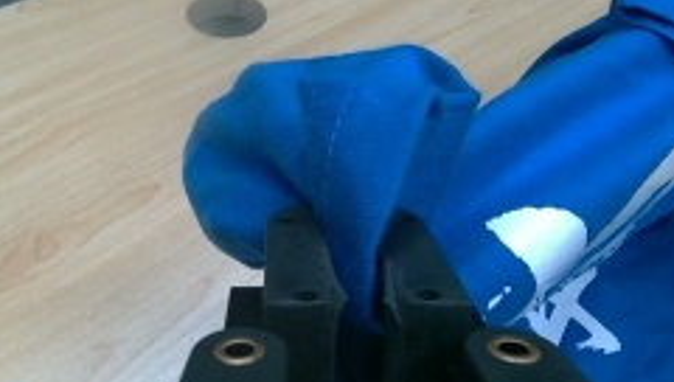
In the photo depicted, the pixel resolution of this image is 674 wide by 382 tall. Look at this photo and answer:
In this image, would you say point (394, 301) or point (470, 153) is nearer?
point (394, 301)

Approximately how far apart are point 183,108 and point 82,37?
8.6 cm

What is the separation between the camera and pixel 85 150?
29.2cm

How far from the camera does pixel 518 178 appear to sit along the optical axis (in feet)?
0.427

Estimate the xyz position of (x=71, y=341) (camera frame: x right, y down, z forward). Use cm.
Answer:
(-10.4, 5.9, 22.7)

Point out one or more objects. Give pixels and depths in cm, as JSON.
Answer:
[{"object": "blue T-shirt", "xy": [344, 153], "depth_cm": 9.9}]

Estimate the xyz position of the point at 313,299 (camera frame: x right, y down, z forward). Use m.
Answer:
(-0.003, 0.014, 0.079)

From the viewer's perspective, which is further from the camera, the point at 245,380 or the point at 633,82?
the point at 633,82

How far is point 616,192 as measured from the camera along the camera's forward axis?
5.52 inches

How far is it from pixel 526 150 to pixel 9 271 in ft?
0.693

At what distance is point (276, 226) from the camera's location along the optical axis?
99 millimetres

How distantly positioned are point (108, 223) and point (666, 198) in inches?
8.38

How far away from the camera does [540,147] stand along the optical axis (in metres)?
0.142

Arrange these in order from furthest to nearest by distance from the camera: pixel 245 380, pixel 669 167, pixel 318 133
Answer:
1. pixel 669 167
2. pixel 318 133
3. pixel 245 380

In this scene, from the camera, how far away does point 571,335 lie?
251 mm

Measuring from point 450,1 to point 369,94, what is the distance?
13.43 inches

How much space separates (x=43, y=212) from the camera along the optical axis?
0.869 feet

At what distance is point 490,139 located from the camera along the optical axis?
0.131 metres
